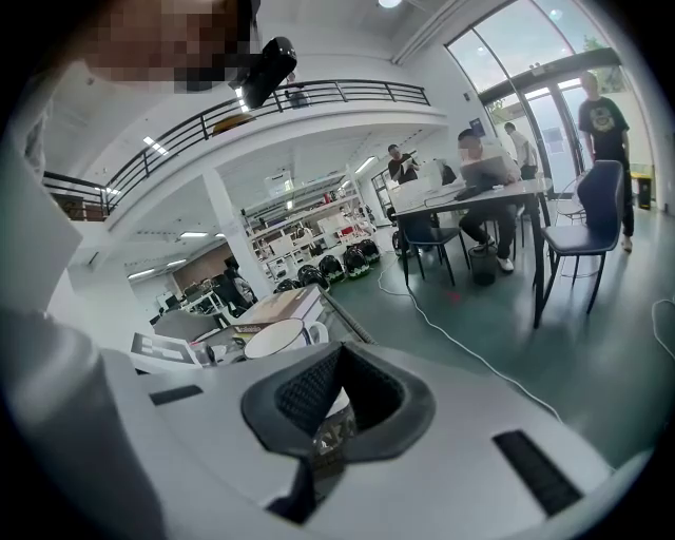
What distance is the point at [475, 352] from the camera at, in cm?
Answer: 66.3cm
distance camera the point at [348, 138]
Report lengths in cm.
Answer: 307.1cm
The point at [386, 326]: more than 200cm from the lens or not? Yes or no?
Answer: no
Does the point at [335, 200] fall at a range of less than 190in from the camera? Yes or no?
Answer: yes
